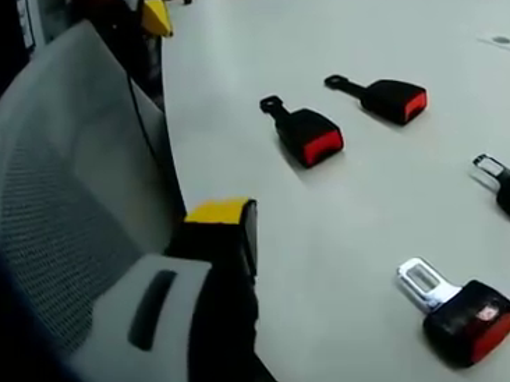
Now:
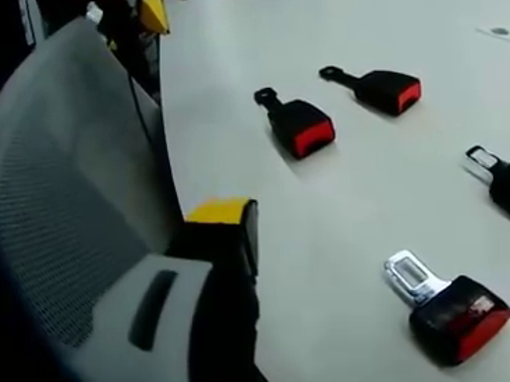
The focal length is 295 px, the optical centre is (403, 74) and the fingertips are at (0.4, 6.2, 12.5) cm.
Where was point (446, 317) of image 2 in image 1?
[461, 321]
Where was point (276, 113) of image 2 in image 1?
[284, 122]
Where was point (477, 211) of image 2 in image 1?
[484, 218]
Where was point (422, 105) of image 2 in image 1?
[428, 114]
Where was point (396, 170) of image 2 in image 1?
[404, 179]
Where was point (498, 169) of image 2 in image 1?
[504, 177]
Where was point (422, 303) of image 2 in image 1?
[435, 308]
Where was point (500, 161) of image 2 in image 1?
[506, 168]
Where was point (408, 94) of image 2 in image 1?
[415, 103]
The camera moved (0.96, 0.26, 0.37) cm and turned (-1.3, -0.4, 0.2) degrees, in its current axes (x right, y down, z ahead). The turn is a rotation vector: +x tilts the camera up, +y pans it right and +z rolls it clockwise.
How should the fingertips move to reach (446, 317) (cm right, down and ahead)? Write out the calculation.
Same point in image 1: (461, 321)
Lens distortion: too large to triangulate
Depth by eye ≈ 11.8 cm
Right of the camera ≈ 2.4 cm
Down from the camera ≈ 13.2 cm
From the fingertips = (right, down, depth) - fingertips = (2.4, 13.2, 11.8) - (0.4, 6.2, 12.5) = (2.0, 7.0, -0.7) cm
Between the fingers? no
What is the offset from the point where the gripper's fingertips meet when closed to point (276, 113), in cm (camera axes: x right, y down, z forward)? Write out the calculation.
Same point in image 1: (284, 122)
Lens distortion: too large to triangulate
Depth by eye ≈ 28.8 cm
Right of the camera ≈ -13.3 cm
Down from the camera ≈ 4.1 cm
From the fingertips = (right, down, depth) - fingertips = (-13.3, 4.1, 28.8) - (0.4, 6.2, 12.5) = (-13.7, -2.1, 16.3) cm
Between the fingers? no
